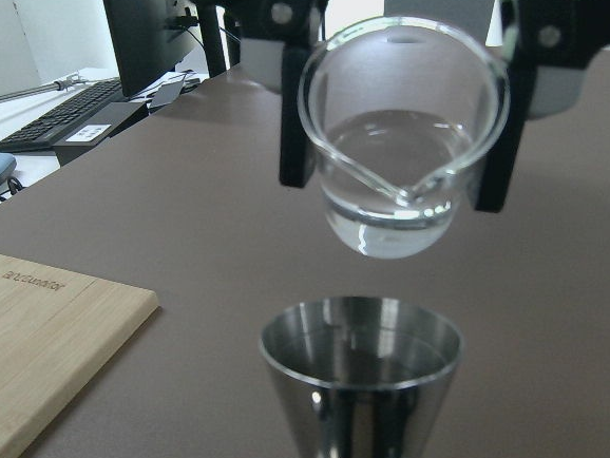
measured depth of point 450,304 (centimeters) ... 41.9
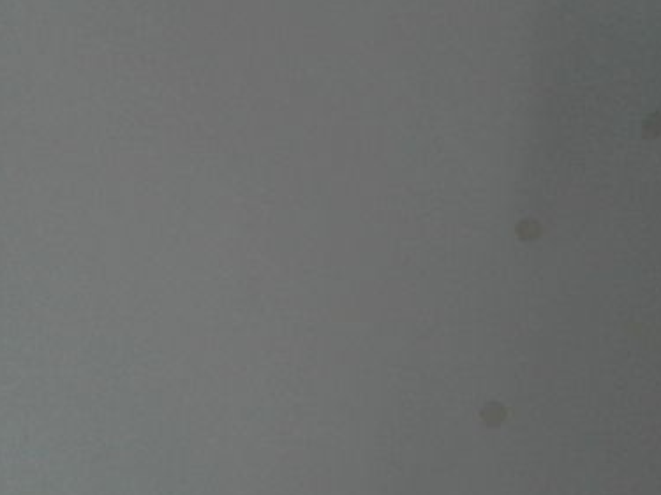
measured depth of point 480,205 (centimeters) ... 34.3
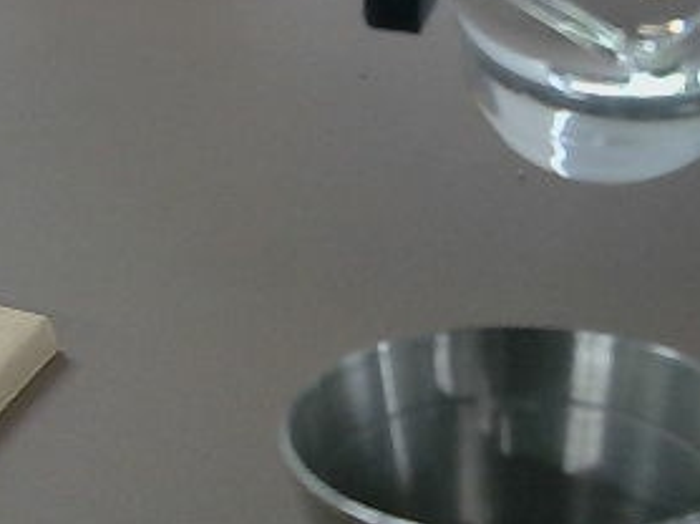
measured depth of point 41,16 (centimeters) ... 70.0
